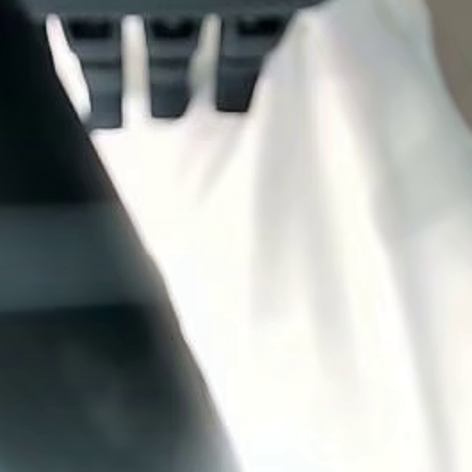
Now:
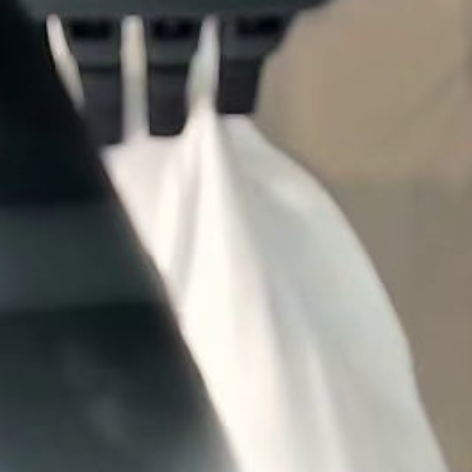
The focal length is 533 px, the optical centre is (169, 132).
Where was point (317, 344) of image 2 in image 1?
out of view
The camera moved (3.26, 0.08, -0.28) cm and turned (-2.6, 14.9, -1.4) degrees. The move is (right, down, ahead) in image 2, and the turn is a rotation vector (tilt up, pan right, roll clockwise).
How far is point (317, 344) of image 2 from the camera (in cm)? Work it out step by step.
In image 1: out of view, so can't triangulate
Depth ≈ 19.7 cm
